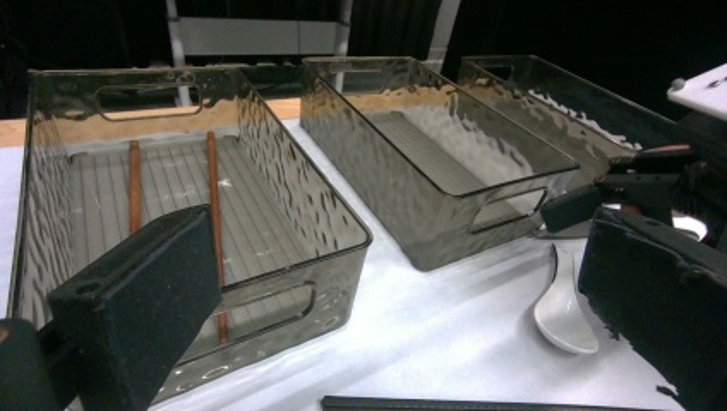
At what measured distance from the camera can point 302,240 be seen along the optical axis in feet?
0.965

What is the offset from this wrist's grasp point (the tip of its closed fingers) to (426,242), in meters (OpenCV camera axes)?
(0.037, 0.021, 0.166)

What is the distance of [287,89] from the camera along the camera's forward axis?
1968 millimetres

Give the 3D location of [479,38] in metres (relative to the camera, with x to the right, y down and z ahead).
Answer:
(0.465, -0.665, 1.468)

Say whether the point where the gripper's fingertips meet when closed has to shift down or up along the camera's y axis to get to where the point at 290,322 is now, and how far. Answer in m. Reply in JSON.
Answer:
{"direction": "down", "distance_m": 0.058}

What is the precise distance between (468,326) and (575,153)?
25.6 cm

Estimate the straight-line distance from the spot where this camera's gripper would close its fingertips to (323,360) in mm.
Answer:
144

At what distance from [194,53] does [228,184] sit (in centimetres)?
145.5

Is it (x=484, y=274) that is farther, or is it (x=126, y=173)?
(x=126, y=173)

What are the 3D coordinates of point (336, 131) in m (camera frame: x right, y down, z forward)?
(-0.025, -0.073, 0.366)

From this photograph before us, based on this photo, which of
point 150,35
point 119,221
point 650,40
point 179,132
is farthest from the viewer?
point 150,35

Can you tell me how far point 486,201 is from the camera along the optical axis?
269 mm

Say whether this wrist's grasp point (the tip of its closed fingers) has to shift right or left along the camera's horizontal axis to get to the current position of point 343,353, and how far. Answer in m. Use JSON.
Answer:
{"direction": "left", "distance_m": 0.022}

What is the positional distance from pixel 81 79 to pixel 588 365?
17.40 inches

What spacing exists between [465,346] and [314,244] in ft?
0.414

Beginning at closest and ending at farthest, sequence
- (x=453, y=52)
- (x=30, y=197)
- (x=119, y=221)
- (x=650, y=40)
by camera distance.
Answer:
(x=30, y=197)
(x=119, y=221)
(x=650, y=40)
(x=453, y=52)

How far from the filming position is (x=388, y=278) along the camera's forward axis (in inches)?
11.11

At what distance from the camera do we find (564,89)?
54.6 cm

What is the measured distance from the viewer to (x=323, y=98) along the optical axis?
376 mm

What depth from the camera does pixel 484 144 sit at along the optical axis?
0.400 m

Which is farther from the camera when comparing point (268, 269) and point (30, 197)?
point (268, 269)

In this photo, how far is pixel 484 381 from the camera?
0.230 m

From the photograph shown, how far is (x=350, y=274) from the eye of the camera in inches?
8.17

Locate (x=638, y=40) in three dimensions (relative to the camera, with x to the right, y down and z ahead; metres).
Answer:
(0.790, -0.474, 1.052)

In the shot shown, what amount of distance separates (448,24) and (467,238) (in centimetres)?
270.2

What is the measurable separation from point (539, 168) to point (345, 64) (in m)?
0.241
